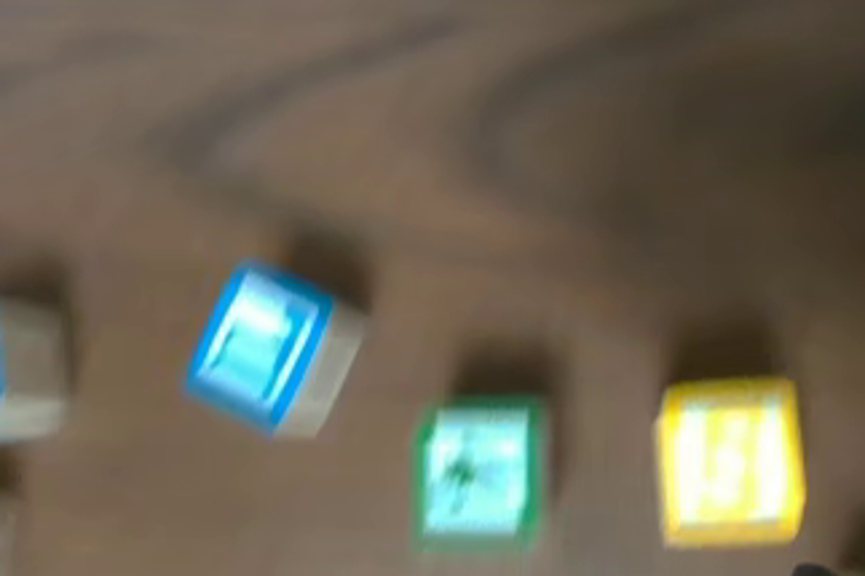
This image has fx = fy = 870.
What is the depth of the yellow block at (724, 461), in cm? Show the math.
Real size ≈ 3.2 cm
Opposite edges: (657, 466), (801, 457)
Apparent size = sqrt((801 - 657)^2 + (466 - 457)^2) = 144 px
Distance from the camera = focal length * real size / apparent size = 870 * 3.2 / 144 = 19.3 cm
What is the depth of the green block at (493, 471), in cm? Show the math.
Real size ≈ 3.1 cm
Opposite edges: (416, 471), (544, 471)
Apparent size = 544 - 416 = 128 px
Distance from the camera = focal length * real size / apparent size = 870 * 3.1 / 128 = 21.1 cm
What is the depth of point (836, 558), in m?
0.220
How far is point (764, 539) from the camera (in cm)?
22.3
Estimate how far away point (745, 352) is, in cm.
23.0
